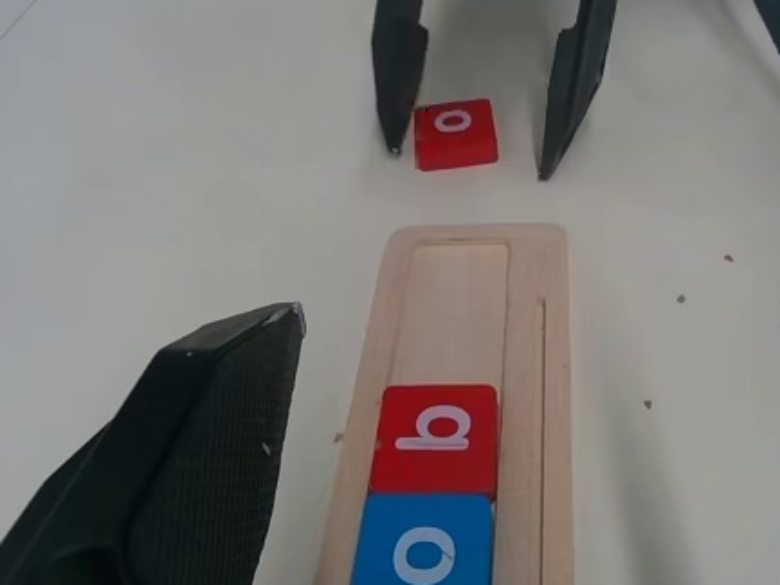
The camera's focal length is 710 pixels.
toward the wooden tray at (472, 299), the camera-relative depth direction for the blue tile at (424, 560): farther
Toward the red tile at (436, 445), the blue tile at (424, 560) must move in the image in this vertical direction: up.
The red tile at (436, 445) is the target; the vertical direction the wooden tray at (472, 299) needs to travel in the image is down.
